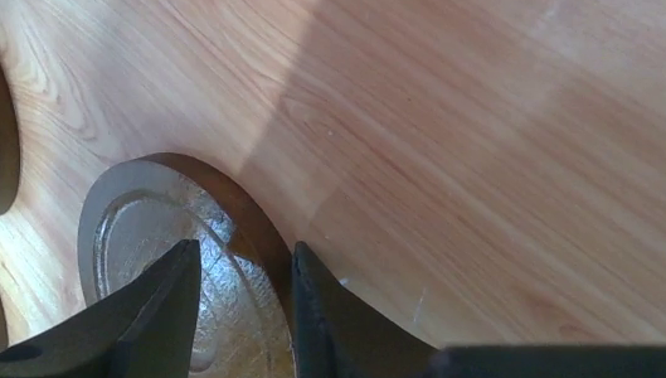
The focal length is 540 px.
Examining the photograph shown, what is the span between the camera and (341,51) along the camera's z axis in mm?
129

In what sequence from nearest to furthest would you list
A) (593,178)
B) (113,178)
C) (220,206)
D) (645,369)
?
(645,369) → (593,178) → (220,206) → (113,178)

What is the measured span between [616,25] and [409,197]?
0.053 meters

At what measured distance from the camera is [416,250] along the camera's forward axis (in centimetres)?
13.2

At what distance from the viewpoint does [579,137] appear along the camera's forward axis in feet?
0.348

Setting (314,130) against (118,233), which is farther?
(118,233)

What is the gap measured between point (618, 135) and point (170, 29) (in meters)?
0.121

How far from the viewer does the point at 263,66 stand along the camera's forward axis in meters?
0.143

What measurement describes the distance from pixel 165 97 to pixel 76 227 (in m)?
0.091

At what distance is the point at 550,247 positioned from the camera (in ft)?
0.375

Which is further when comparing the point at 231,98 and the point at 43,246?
the point at 43,246

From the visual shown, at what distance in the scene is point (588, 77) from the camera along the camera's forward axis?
0.336ft

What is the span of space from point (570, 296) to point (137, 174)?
5.27 inches

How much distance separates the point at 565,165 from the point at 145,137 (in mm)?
130

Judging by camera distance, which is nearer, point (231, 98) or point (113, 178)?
point (231, 98)

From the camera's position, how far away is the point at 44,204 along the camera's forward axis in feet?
0.768

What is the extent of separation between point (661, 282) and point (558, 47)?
0.046 metres

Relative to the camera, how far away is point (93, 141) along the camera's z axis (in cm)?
19.8

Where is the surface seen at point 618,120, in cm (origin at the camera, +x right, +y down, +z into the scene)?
(5.0, -1.2, 10.2)

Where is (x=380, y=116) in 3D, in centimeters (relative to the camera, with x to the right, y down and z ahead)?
(1.1, -1.7, 12.8)

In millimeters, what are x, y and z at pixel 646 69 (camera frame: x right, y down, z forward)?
(52, -20, 98)

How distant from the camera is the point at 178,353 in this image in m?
0.116

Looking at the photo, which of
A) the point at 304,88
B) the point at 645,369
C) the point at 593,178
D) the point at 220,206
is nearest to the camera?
the point at 645,369
